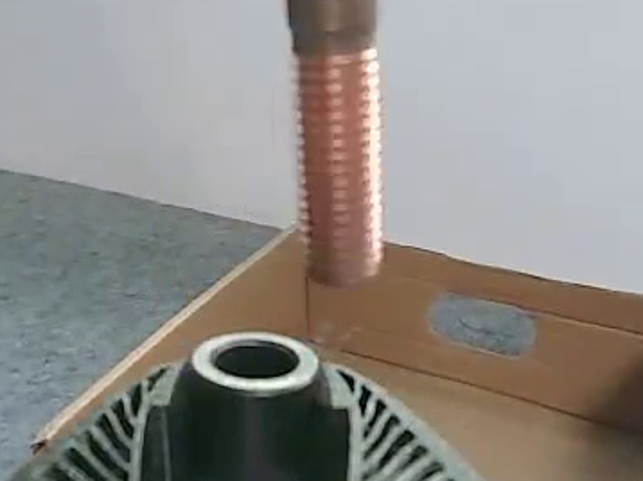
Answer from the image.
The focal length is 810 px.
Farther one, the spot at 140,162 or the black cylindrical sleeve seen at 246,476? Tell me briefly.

Farther: the spot at 140,162

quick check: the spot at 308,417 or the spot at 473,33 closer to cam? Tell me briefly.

The spot at 308,417 is the nearer one.

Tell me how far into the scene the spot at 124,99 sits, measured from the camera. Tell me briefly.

0.587 m, roughly.

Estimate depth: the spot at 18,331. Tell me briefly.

It's roughly 0.416 m from the lens.

